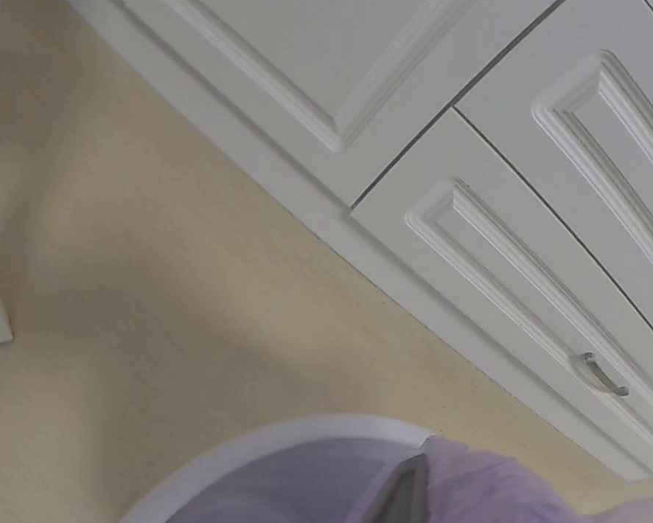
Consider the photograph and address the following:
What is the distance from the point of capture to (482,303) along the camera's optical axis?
44.4 cm

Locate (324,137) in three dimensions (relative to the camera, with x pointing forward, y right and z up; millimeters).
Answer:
(415, -6, 135)

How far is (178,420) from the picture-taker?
338 millimetres

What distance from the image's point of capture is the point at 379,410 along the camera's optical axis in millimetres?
436

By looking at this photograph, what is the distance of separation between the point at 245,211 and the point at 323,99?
17.6cm

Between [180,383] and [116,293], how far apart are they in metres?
0.11

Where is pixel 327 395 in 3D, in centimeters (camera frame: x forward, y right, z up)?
(41.9, -0.3, -14.8)

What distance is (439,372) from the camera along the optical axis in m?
0.51

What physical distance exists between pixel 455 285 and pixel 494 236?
0.293 ft

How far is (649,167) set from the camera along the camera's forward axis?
25.2 centimetres

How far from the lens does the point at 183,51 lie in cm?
43.4

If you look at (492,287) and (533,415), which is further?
(533,415)

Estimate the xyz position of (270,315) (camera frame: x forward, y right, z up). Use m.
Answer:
(0.439, -0.064, -0.060)

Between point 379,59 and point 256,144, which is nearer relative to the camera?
point 379,59

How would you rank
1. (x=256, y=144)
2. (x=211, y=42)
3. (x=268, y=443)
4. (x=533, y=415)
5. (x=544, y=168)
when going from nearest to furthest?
1. (x=268, y=443)
2. (x=544, y=168)
3. (x=211, y=42)
4. (x=256, y=144)
5. (x=533, y=415)

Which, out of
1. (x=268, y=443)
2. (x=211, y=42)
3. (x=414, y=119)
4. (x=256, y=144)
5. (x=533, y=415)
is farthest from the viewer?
(x=533, y=415)

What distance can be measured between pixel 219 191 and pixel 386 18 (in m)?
0.29

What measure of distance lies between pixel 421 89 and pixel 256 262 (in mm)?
267

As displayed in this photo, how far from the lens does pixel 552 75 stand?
0.854 feet

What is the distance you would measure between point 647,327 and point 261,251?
480mm

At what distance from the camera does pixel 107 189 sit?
415 millimetres

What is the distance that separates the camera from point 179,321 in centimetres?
38.6

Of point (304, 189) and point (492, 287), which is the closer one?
point (492, 287)
